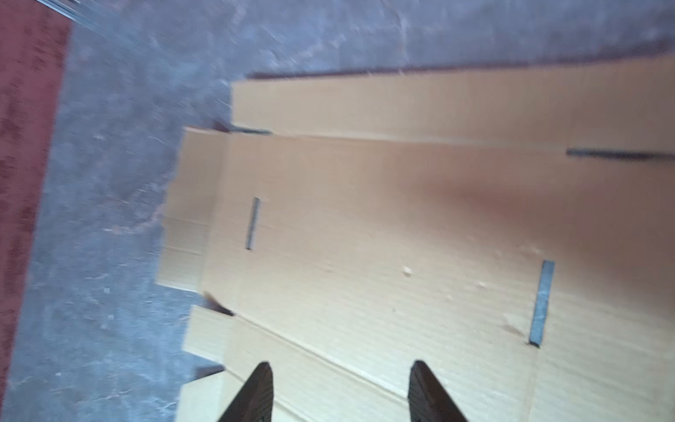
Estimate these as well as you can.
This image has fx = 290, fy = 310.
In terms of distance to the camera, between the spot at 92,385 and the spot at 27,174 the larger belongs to the spot at 27,174.
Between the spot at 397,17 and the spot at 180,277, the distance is 274 mm.
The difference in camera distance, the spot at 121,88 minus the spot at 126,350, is 62 mm.
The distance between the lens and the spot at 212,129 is 277 mm.
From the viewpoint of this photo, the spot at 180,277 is 277 mm away.
